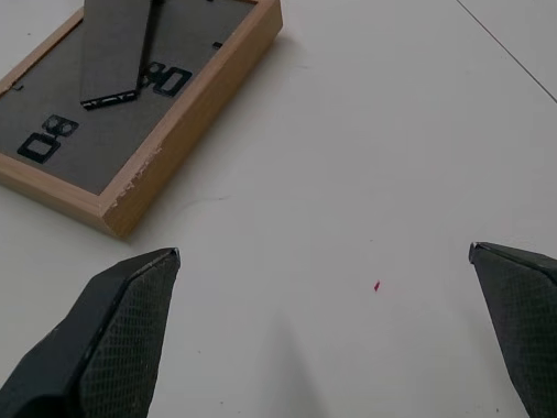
**How far back from the lens is point x=340, y=372? Measure in m.**
The z-distance from the camera to point x=340, y=372 is 0.152 metres.

**How far back from the lens is point x=105, y=308? Measure in m.**
The z-distance from the camera to point x=105, y=308 is 0.068 metres.

**How far back from the lens is point x=153, y=141? Measure in m.**
The z-distance from the camera to point x=153, y=141 is 0.199 metres.

**How far back from the lens is point x=128, y=334? Measure in m.**
The z-distance from the camera to point x=128, y=334 is 0.071 metres.

